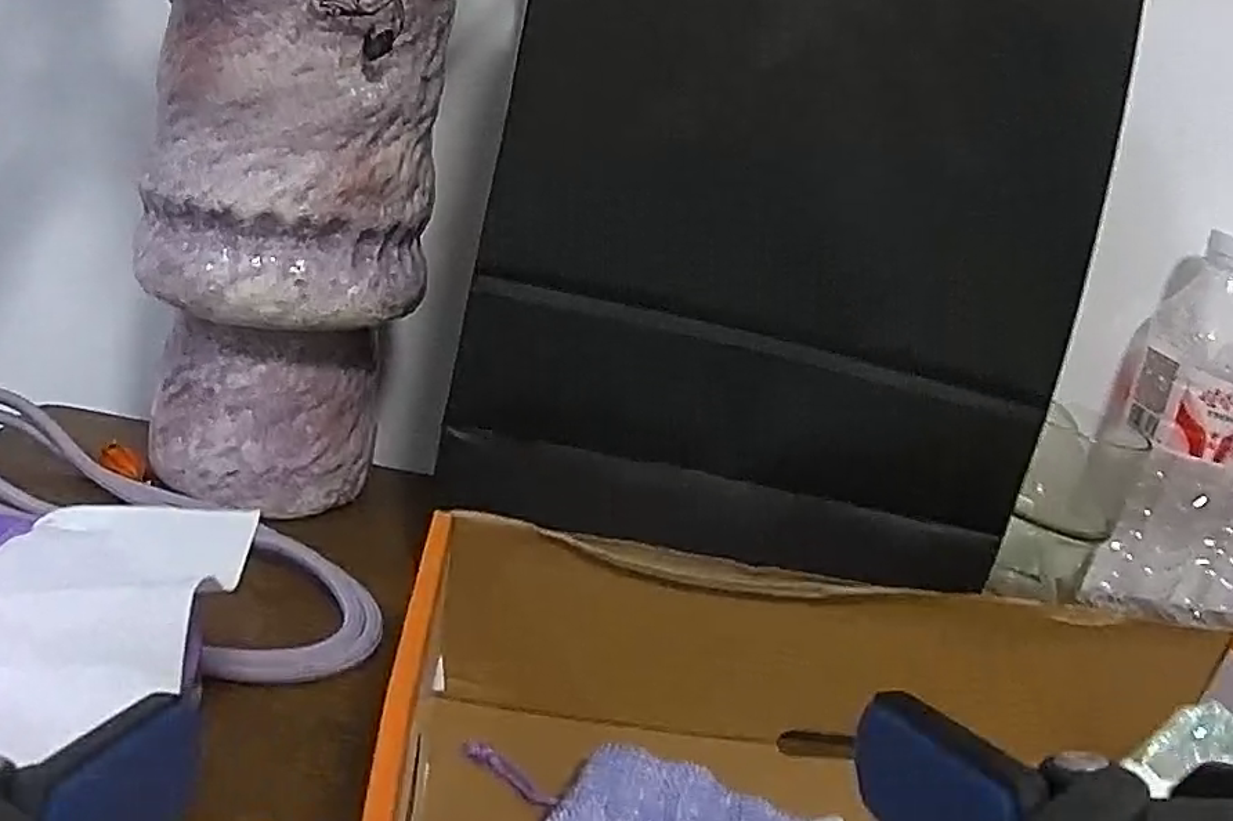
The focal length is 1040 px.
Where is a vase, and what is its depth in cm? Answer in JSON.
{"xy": [286, 190], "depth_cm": 39.2}
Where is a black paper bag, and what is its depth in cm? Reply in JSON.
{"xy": [809, 152], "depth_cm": 39.6}
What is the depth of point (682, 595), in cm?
34.2
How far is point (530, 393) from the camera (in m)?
0.427
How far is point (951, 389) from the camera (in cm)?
41.5
